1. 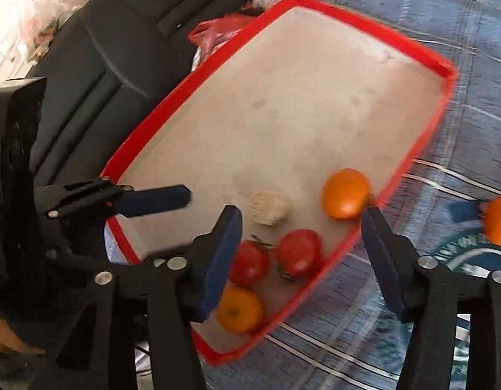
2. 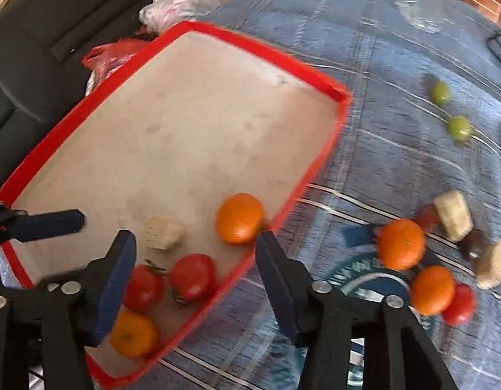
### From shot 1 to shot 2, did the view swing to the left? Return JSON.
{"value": "no"}

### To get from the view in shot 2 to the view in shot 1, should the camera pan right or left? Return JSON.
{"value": "left"}

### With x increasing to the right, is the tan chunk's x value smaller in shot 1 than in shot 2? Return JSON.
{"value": "no"}

